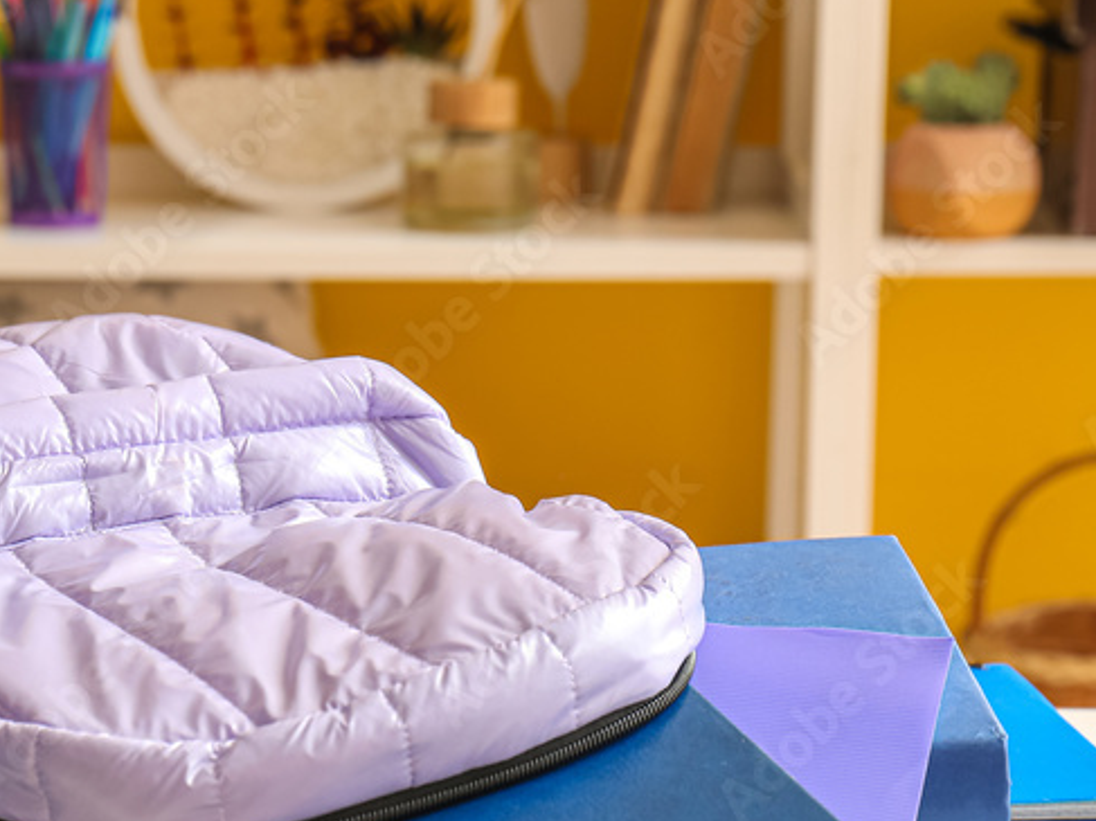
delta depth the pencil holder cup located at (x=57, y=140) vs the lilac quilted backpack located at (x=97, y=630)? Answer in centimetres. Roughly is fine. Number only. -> 103
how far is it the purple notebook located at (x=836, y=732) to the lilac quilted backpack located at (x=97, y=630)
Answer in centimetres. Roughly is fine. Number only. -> 24
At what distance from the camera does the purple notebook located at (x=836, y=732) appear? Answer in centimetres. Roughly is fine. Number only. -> 108
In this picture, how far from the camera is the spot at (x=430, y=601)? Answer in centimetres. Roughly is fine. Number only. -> 104
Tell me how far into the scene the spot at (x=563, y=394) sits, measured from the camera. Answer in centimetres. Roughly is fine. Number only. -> 241
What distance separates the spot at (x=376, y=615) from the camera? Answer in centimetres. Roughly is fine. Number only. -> 104
